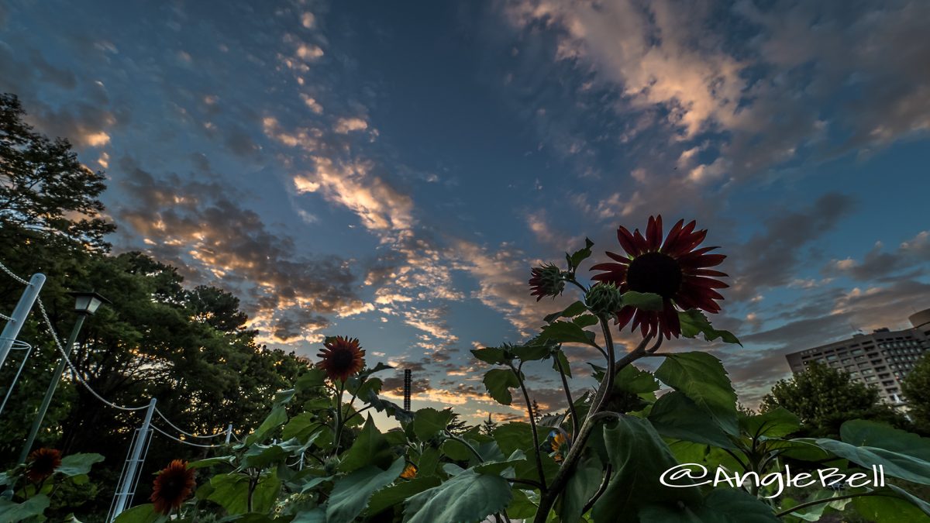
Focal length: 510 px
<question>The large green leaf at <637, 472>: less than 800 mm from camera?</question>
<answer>yes</answer>
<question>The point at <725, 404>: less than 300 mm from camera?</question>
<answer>no</answer>
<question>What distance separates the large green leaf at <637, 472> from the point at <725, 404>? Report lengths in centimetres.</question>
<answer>22.8 cm</answer>
